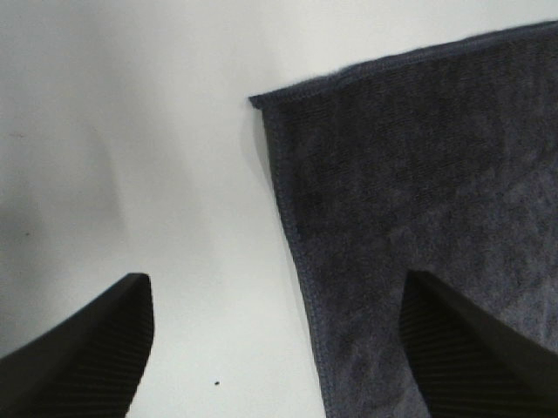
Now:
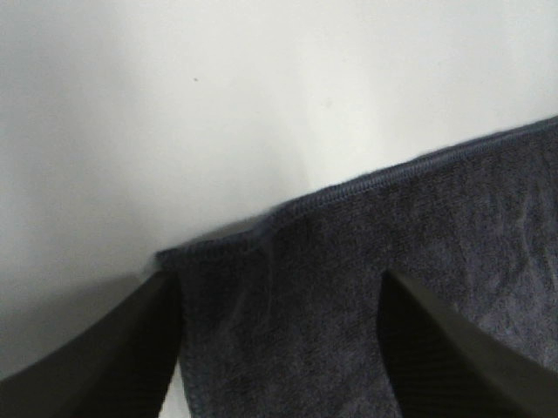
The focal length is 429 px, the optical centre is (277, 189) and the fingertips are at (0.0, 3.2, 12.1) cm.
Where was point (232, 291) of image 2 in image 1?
[307, 126]
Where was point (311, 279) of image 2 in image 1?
[370, 129]
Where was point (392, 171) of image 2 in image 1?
[443, 47]
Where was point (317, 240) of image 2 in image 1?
[376, 98]
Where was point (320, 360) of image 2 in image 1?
[374, 192]
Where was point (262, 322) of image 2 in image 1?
[331, 154]
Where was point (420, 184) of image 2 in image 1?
[467, 60]
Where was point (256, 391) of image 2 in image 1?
[326, 203]
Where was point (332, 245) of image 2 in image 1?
[388, 104]
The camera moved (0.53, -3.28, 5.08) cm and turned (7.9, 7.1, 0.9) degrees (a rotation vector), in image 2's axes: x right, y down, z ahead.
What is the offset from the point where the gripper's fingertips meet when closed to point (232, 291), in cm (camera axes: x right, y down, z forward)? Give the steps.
Match in image 1: (307, 126)
Lens distortion: small
Corrected for the turn = (307, 126) rotated by (-7.9, -7.1, -0.9) degrees = (253, 186)
Parallax in y = 186 - 291 = -105 px
Pixels from centre = 186 - 189 = -3 px
Depth = (focal length * move down - pixels from centre * move ahead) / parallax = (429 * (-3.28) - (-3) * 5.08) / (-105) = (-1407.12 - (-15.24)) / (-105) = -1391.88 / (-105) = 13.3 cm
Right of the camera = (x - centre x) * depth / focal length = (232 - 277) * 13.3 / 429 = -1.4 cm
Down from the camera = (y - centre y) * depth / focal length = (291 - 189) * 13.3 / 429 = 3.2 cm
From the fingertips = (right, down, depth) - fingertips = (-1.4, 3.2, 13.3) - (0.0, 3.2, 12.1) = (-1.4, 0.0, 1.2) cm
Between the fingers? maybe
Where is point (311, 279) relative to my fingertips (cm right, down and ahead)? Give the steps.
Match in image 1: (370, 129)
Lens distortion: small
Corrected for the turn = (370, 129) rotated by (-7.9, -7.1, -0.9) degrees = (314, 188)
Parallax in y = 188 - 279 = -91 px
Pixels from centre = 188 - 189 = -1 px
Depth = (focal length * move down - pixels from centre * move ahead) / parallax = (429 * (-3.28) - (-1) * 5.08) / (-91) = (-1407.12 - (-5.08)) / (-91) = -1402.04 / (-91) = 15.4 cm
Right of the camera = (x - centre x) * depth / focal length = (311 - 277) * 15.4 / 429 = 1.2 cm
Down from the camera = (y - centre y) * depth / focal length = (279 - 189) * 15.4 / 429 = 3.2 cm
From the fingertips = (right, down, depth) - fingertips = (1.2, 3.2, 15.4) - (0.0, 3.2, 12.1) = (1.2, 0.0, 3.3) cm
Between the fingers? no
